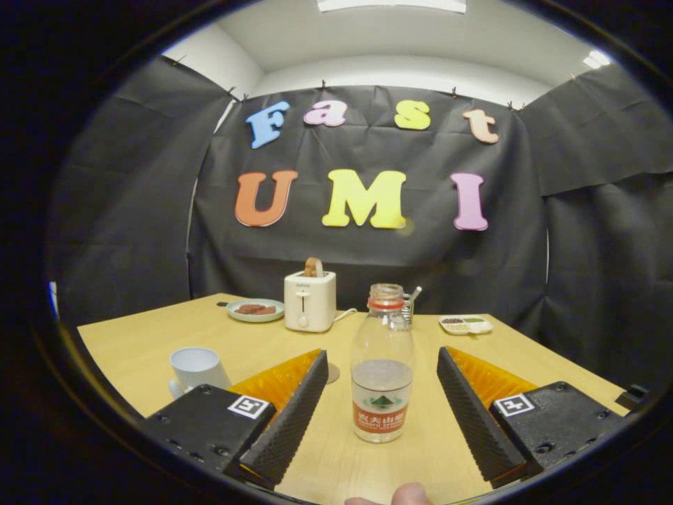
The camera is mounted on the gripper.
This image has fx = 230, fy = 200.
- The point at [410, 261] is less than 100 cm from camera, true?
- Yes.
- How far off is the point at [377, 245] from whoever took this picture? Give it in centimeters. Use a full sentence.
- From the lens, the point at [377, 245] is about 90.3 cm away.
- Range to the point at [431, 412]? Give it in centimeters. Use a full sentence.
- The point at [431, 412] appears at a camera distance of 23.2 cm.
